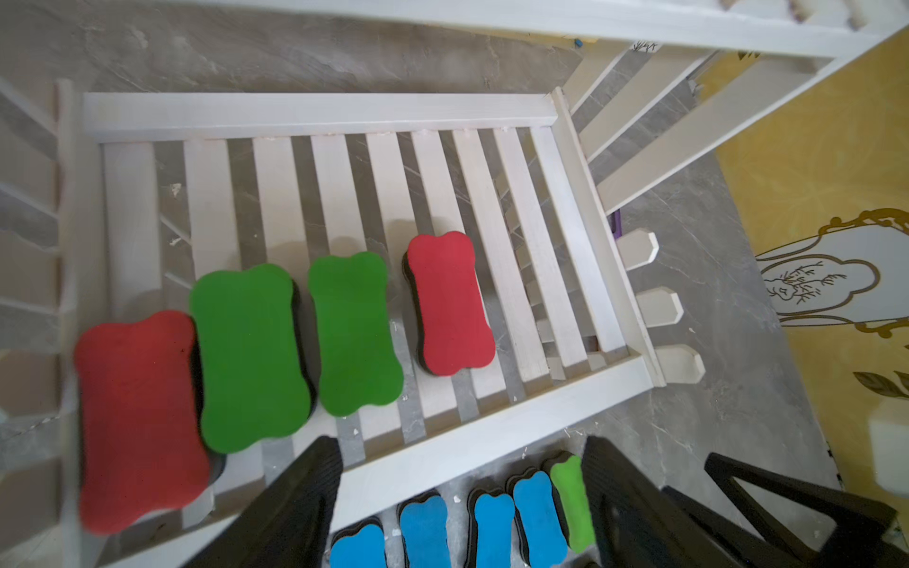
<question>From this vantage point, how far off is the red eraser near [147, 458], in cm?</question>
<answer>about 11.5cm</answer>
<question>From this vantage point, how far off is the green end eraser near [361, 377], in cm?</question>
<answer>about 14.5cm</answer>
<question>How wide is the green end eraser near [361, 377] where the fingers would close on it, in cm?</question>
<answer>about 3.2cm</answer>
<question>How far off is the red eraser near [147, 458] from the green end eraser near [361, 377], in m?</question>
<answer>about 0.078m</answer>
